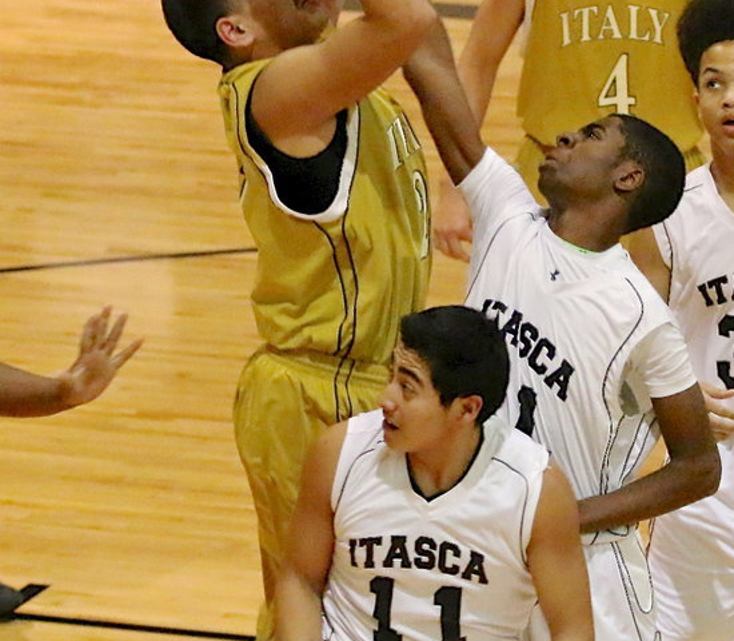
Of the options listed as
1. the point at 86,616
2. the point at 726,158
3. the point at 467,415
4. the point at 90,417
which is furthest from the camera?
the point at 90,417

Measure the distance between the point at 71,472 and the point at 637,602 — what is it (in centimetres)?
516

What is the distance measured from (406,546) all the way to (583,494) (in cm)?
67

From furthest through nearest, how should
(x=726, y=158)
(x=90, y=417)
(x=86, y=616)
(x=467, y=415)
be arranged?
(x=90, y=417), (x=86, y=616), (x=726, y=158), (x=467, y=415)

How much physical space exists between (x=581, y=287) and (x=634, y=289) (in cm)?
8

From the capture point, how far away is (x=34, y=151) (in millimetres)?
18076

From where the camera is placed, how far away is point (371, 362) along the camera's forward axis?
8.56 m

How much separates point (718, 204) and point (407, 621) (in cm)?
180

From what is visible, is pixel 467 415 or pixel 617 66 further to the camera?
pixel 617 66

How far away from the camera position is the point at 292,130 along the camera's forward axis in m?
8.12

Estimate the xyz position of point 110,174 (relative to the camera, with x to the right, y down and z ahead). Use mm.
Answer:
(-885, -503, 17627)

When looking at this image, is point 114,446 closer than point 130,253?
Yes

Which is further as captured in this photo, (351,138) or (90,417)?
(90,417)

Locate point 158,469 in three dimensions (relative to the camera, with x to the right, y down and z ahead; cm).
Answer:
(-54, 39, 1329)

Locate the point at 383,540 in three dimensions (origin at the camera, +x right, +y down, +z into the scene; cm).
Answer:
(3, 33, 771)

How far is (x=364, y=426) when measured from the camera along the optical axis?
786cm

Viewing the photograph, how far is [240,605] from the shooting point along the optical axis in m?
11.9

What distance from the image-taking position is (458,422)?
24.8ft

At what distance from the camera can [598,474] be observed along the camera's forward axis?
8290mm

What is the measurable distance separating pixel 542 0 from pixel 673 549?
301 centimetres

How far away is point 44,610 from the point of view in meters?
11.8

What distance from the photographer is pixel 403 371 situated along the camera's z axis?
7515 millimetres

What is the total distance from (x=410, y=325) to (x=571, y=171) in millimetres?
726
